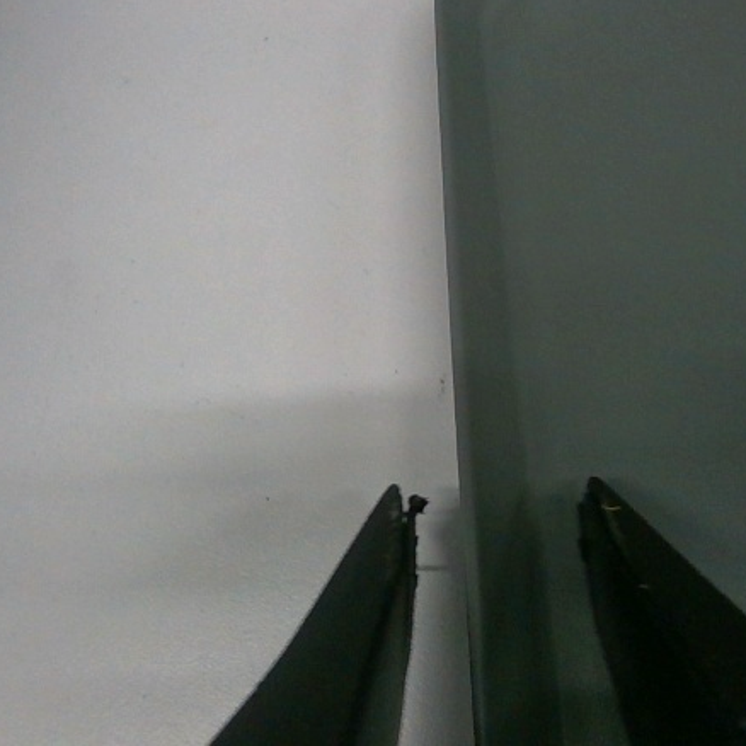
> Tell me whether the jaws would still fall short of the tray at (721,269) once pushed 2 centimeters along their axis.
yes
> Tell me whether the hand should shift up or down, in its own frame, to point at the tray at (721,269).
up
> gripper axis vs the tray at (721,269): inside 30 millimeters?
no
